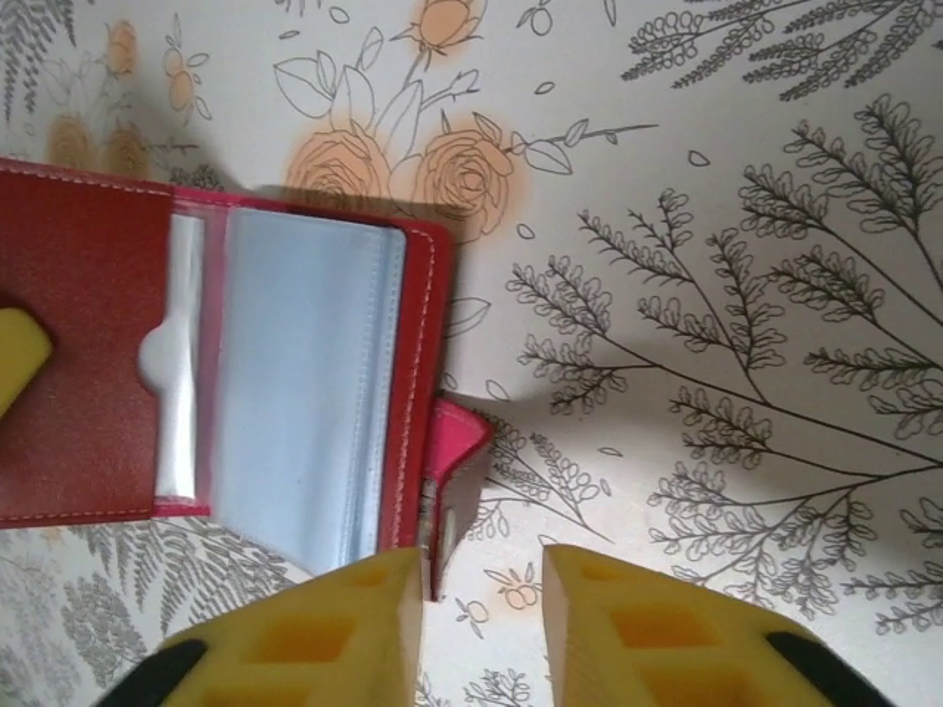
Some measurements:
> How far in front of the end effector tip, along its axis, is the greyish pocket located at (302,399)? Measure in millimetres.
Approx. 65 millimetres.
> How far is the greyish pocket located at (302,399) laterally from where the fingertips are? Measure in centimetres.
4.7 centimetres to the left, more or less.
